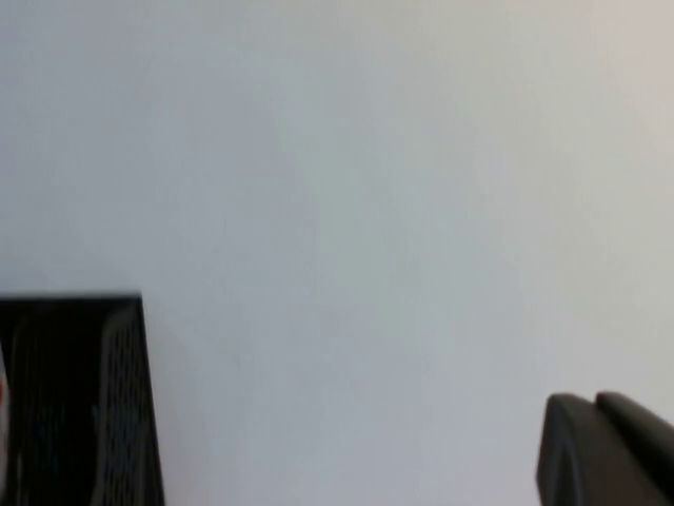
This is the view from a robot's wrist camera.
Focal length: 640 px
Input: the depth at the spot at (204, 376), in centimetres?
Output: 60.2
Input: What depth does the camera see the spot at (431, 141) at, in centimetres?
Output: 54.3
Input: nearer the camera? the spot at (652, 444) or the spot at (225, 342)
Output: spot at (652, 444)
